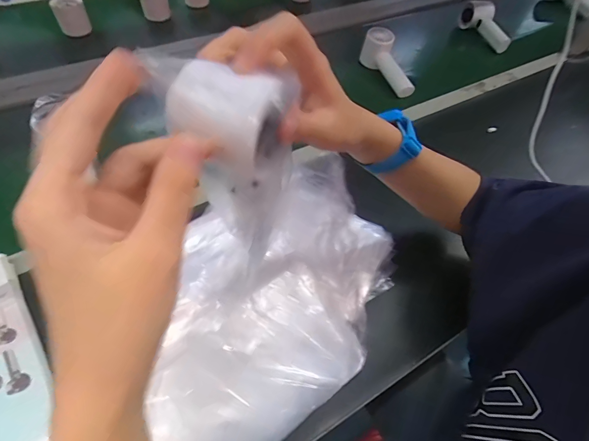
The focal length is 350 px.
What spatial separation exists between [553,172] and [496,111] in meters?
0.212

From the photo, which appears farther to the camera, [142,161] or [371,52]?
[371,52]

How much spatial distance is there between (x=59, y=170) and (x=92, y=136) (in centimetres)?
2.2

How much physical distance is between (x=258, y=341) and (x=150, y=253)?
23.7 cm

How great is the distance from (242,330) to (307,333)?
0.218ft

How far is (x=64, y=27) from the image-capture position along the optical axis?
2.186 feet

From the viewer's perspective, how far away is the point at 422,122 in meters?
0.644

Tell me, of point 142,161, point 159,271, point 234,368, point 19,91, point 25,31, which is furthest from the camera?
point 25,31

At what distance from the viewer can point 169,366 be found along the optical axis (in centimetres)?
32.3

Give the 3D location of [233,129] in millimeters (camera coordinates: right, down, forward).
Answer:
(-31, -46, 176)

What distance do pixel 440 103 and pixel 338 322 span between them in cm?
49.9

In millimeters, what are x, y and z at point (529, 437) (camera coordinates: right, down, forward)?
(188, 174, 276)

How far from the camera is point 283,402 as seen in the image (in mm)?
335

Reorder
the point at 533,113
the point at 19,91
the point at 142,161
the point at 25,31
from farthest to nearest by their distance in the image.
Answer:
the point at 25,31 → the point at 533,113 → the point at 19,91 → the point at 142,161

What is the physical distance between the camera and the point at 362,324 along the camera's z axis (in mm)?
369

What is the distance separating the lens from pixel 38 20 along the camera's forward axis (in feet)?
2.503

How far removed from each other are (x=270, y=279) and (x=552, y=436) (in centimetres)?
26.8

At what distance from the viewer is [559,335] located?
25.3 cm

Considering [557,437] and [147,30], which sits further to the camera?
[147,30]

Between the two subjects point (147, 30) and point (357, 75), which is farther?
point (147, 30)

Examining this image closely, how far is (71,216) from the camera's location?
5.32 inches

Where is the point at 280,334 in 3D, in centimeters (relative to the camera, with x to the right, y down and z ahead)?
(-1.4, 11.7, 35.4)

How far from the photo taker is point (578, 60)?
2.474 feet
